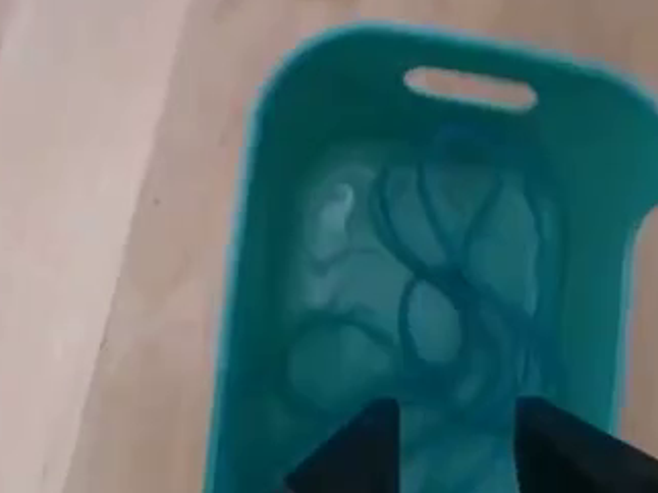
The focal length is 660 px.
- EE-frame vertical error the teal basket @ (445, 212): Up 18 mm
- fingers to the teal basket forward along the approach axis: 107 mm
